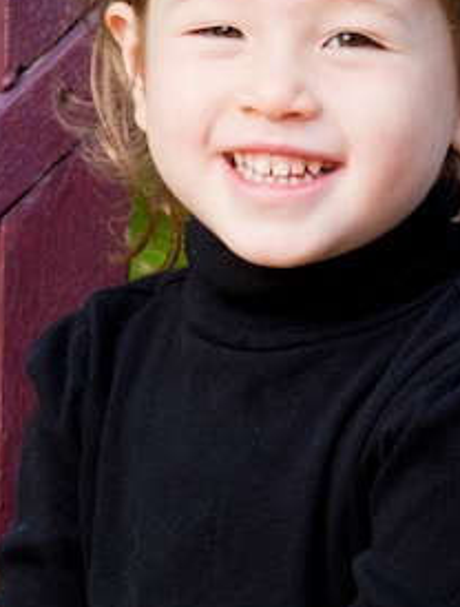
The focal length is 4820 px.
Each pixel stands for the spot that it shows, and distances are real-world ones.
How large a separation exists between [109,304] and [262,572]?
49 cm

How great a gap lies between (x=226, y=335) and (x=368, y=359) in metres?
0.18

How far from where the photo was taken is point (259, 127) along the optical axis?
353cm

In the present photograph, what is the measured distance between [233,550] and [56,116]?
81cm

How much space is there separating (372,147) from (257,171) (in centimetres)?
10

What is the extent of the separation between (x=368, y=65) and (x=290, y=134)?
81mm

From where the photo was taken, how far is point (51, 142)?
431cm

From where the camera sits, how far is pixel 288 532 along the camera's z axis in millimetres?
3535

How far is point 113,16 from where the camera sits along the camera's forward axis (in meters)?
4.00

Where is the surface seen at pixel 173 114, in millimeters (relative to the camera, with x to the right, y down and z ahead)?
(-43, -144, 3656)

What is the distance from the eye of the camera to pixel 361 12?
11.6 ft

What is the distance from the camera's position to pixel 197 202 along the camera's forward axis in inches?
145

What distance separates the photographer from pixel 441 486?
336 cm

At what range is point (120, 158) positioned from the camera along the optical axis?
425cm

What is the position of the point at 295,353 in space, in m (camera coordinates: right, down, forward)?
(0.05, 0.04, 3.64)

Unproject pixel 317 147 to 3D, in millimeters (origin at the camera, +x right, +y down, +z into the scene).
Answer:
(64, -114, 3504)

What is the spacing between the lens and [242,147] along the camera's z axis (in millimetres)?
3560

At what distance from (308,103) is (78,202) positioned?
2.95 feet
